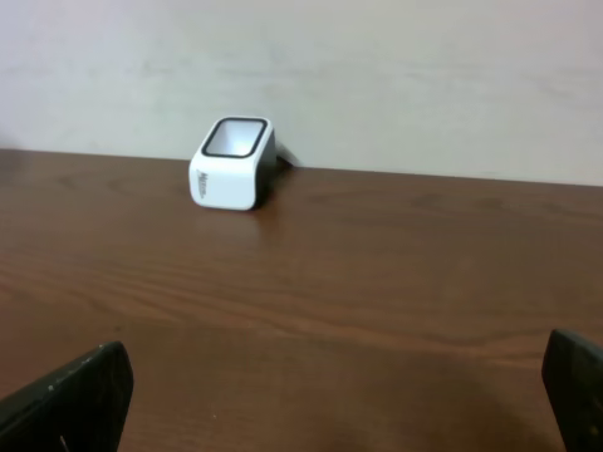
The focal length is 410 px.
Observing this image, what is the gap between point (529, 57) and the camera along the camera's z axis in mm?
482

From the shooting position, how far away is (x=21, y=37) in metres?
0.66

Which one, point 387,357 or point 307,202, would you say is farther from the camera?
point 307,202

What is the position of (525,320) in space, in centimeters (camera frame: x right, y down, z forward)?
(18.9, 8.0, 33.0)

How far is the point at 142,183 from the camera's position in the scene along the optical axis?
611 millimetres

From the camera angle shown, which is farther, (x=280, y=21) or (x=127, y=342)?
(x=280, y=21)

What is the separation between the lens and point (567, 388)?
0.08 meters

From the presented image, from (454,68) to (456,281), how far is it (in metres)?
0.29

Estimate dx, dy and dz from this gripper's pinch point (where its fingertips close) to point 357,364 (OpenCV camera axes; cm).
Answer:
(3.6, 7.0, 20.9)

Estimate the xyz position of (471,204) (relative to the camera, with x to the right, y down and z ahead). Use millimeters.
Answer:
(220, -28, 512)

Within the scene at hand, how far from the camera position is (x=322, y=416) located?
0.883 feet

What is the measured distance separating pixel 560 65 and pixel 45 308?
0.62 metres

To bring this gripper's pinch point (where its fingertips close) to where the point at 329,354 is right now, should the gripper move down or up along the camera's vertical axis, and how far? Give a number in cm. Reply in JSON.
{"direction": "down", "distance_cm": 6.5}

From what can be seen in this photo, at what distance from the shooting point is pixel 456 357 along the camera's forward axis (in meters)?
0.30

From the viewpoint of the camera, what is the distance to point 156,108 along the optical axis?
0.66m

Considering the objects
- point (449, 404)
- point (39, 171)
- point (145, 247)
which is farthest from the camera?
point (39, 171)

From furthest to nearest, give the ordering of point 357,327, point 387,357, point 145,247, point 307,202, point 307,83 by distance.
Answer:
point 307,83
point 307,202
point 145,247
point 357,327
point 387,357

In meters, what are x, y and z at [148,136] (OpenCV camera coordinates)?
(-0.250, -0.148, 0.689)

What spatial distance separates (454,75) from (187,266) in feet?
1.33

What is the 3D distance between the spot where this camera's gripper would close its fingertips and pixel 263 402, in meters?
0.21

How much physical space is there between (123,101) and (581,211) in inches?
26.80

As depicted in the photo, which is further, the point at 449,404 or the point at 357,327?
the point at 357,327

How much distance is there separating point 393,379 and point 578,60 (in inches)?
17.74

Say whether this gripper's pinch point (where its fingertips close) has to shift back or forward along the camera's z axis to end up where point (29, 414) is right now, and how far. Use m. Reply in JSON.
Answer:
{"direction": "back", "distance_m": 0.028}

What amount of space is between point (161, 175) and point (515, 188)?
20.36 inches

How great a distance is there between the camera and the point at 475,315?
33.9 centimetres

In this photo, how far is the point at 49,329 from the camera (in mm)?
359
